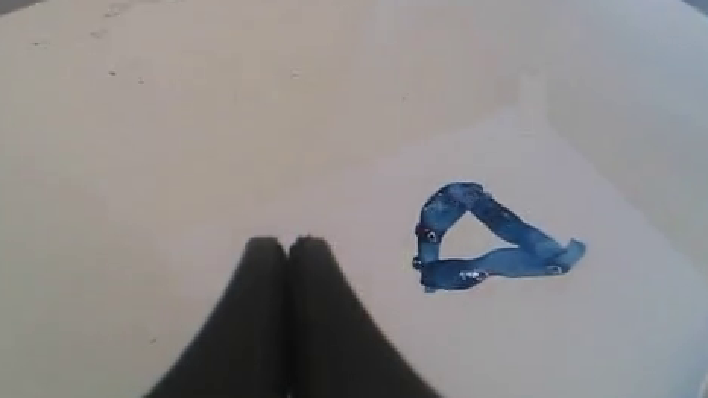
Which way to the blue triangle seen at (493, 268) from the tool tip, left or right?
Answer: Right
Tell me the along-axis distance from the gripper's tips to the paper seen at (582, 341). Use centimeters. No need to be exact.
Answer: 21 cm
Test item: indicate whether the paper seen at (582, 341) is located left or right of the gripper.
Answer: Right
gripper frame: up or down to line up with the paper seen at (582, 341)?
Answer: Down
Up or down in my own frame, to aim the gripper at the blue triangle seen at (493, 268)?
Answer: Down
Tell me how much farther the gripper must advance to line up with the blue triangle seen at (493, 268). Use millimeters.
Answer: 242 mm
